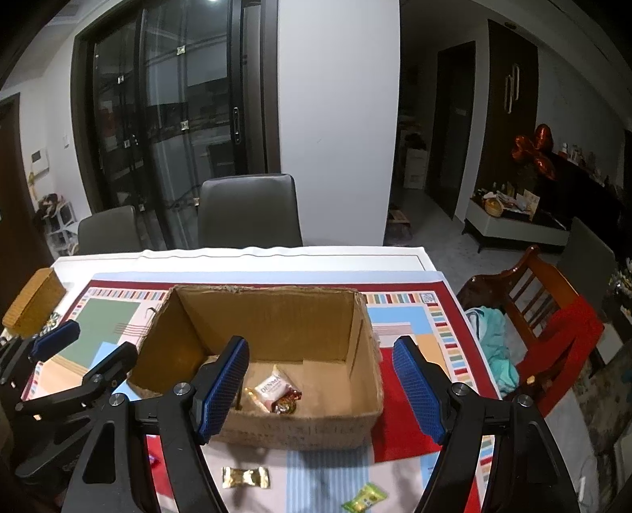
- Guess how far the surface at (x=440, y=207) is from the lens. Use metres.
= 2.81
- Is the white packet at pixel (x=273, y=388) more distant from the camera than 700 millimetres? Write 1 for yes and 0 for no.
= 0
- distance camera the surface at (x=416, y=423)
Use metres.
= 0.26
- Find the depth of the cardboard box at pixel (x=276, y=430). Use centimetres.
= 17
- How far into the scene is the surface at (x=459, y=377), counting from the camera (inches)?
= 12
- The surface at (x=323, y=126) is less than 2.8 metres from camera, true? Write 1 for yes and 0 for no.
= 1
